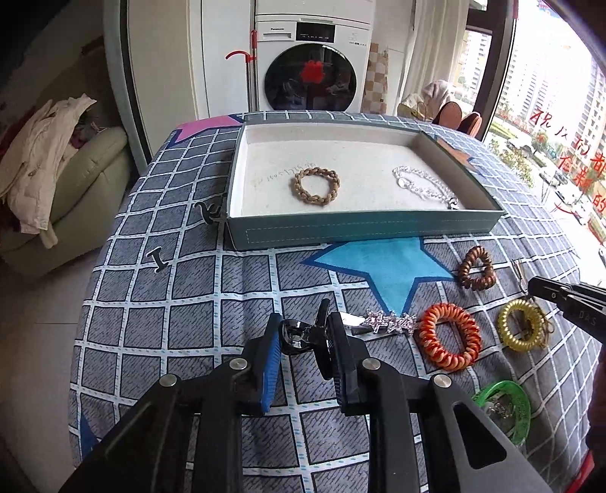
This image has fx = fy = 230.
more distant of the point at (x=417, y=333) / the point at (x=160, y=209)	the point at (x=160, y=209)
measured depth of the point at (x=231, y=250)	0.184 metres
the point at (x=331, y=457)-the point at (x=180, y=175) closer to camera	the point at (x=331, y=457)
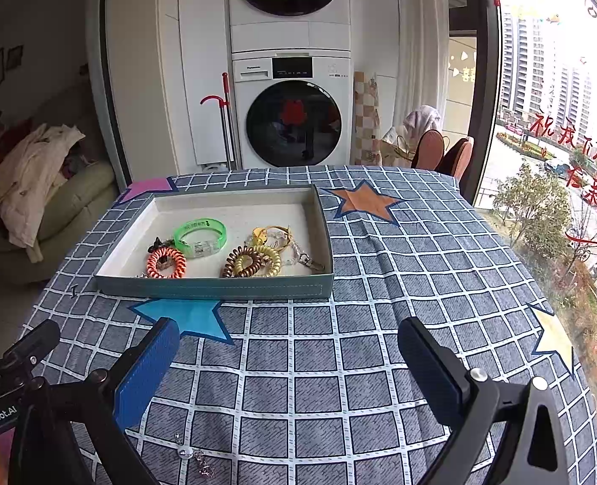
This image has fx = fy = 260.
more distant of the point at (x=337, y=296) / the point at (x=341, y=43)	the point at (x=341, y=43)
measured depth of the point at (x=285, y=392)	0.191 metres
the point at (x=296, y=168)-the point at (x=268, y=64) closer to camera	the point at (x=296, y=168)
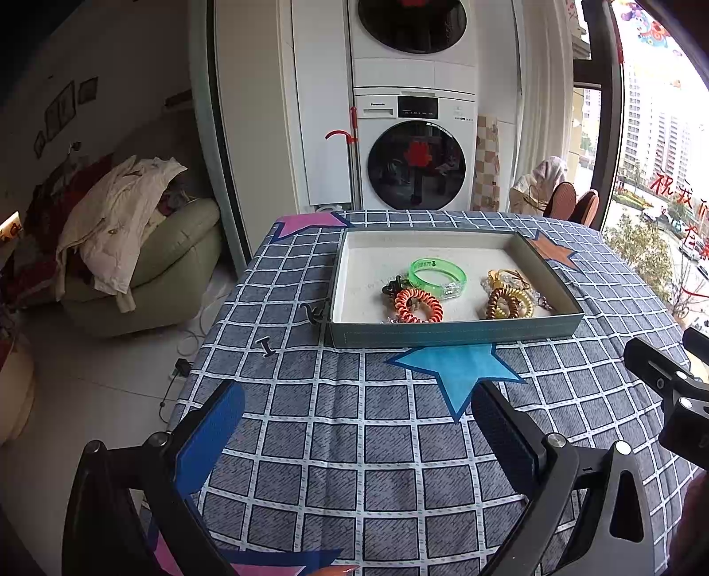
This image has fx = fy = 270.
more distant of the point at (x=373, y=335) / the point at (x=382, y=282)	the point at (x=382, y=282)
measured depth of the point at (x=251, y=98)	0.752 metres
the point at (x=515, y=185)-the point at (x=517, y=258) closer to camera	the point at (x=517, y=258)
